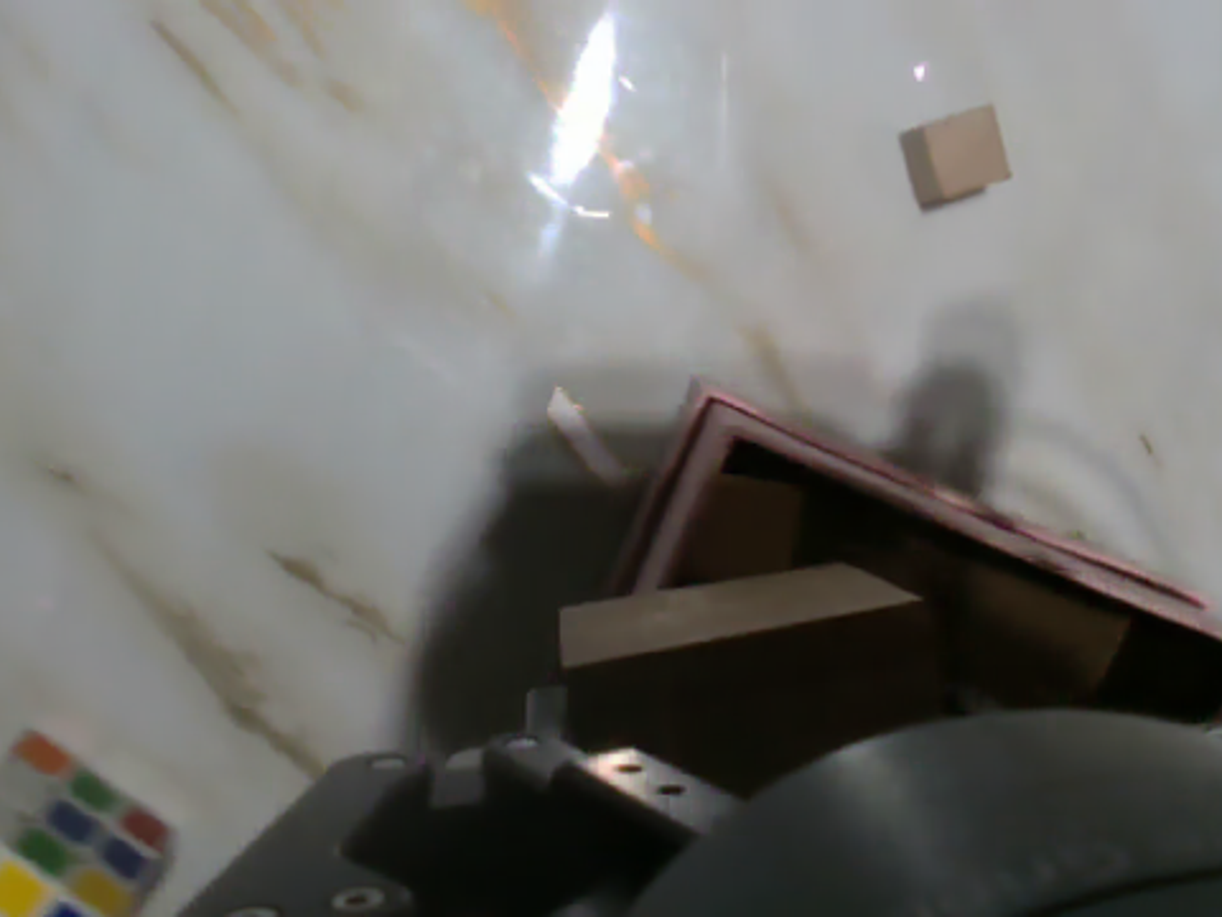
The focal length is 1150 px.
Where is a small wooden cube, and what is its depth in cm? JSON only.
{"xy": [950, 149], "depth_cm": 30.3}
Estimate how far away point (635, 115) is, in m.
0.323
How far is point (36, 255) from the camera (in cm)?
33.2
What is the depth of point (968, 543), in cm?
34.0
